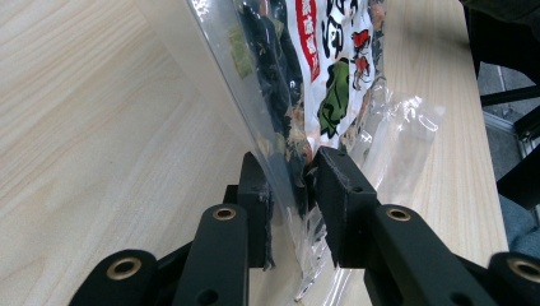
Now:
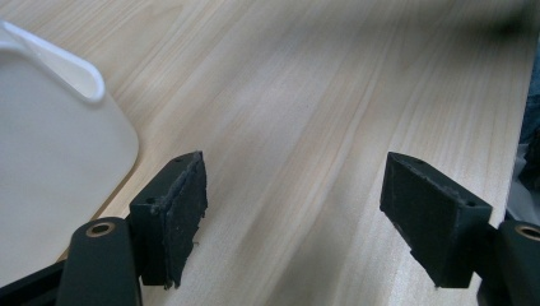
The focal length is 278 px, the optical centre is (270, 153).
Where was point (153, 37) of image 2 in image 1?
out of view
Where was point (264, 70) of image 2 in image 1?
out of view
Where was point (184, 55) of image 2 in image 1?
out of view
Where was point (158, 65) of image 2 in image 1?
out of view
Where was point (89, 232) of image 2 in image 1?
on the gripper
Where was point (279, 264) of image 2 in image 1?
out of view
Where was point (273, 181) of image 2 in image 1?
out of view
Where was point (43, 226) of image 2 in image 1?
out of view
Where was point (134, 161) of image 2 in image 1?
out of view
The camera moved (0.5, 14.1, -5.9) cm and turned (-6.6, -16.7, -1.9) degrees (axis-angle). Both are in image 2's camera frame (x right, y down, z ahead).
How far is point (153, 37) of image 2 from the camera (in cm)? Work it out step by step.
In image 1: out of view, so can't triangulate
Depth ≈ 19.7 cm
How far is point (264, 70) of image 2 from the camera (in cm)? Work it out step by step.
In image 1: out of view, so can't triangulate
Depth ≈ 18.1 cm
